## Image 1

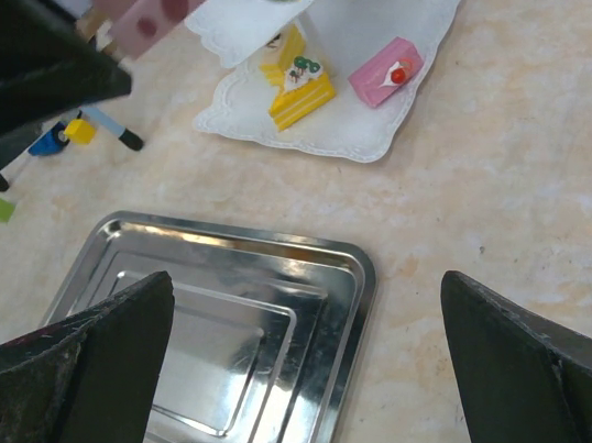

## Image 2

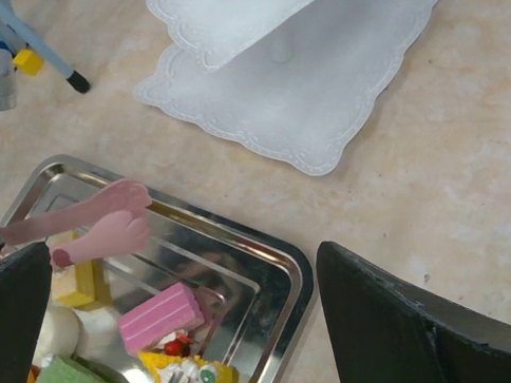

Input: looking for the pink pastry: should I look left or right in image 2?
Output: left
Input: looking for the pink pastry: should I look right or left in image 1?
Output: right
